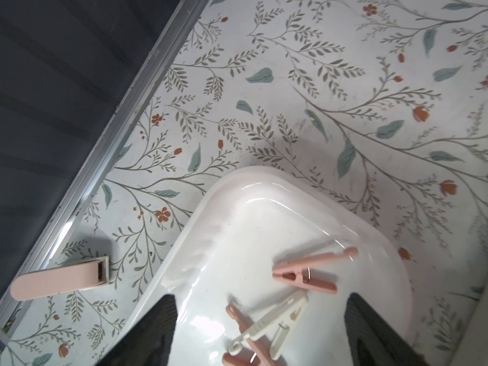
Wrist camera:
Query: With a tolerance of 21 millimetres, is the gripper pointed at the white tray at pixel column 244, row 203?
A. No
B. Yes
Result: A. No
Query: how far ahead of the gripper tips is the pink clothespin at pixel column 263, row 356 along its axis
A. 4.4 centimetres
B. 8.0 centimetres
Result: A. 4.4 centimetres
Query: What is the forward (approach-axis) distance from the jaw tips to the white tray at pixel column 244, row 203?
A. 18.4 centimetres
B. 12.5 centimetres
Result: B. 12.5 centimetres
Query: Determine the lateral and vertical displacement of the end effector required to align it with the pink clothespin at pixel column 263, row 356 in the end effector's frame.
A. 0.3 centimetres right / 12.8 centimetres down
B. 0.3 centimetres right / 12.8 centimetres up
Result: A. 0.3 centimetres right / 12.8 centimetres down
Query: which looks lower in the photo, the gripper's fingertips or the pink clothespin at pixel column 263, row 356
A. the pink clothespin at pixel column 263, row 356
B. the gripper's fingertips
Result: A. the pink clothespin at pixel column 263, row 356
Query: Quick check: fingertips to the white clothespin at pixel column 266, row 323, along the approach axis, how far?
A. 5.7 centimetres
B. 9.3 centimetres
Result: A. 5.7 centimetres
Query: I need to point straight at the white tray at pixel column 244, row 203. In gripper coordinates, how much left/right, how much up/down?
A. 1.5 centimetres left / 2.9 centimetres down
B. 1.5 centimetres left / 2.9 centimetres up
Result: A. 1.5 centimetres left / 2.9 centimetres down
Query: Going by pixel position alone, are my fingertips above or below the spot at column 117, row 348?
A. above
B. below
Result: A. above
